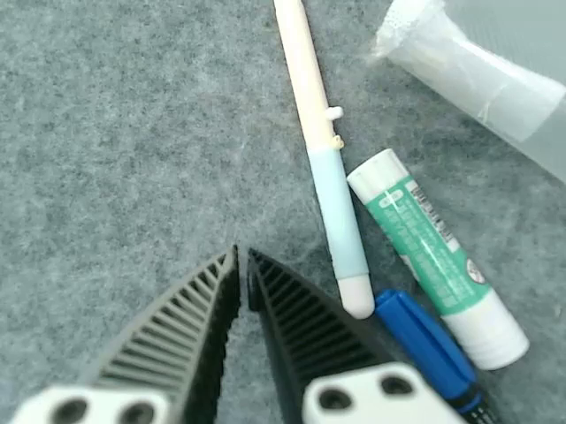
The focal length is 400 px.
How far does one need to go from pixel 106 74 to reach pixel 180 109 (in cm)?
3.5

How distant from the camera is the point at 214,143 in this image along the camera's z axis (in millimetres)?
160

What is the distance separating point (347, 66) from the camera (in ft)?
0.556

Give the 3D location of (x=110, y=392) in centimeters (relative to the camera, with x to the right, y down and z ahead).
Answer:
(-3.1, 3.2, 7.3)

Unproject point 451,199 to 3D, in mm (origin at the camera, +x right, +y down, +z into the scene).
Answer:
(66, -6, 157)

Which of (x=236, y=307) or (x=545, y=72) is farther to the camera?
(x=545, y=72)

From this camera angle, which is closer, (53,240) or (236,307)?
(236,307)

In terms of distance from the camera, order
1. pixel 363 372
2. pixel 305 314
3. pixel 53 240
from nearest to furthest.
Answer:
pixel 363 372
pixel 305 314
pixel 53 240

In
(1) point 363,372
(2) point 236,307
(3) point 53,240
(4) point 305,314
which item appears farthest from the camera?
(3) point 53,240

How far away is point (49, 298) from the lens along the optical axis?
14.4cm

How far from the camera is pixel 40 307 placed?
0.143 m

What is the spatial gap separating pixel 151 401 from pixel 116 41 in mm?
153

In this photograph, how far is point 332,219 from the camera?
0.473 feet

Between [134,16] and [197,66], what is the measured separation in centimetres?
3.7

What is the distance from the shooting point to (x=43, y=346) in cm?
14.1

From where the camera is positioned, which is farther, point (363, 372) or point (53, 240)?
point (53, 240)

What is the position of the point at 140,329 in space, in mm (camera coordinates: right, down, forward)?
(-34, 27, 95)

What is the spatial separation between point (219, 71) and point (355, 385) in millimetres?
137

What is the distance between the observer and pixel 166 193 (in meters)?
0.154

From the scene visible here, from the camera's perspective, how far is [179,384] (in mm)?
78

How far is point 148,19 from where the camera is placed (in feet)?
0.567

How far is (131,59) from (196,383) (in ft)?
0.460

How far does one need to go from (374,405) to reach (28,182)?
0.487 ft
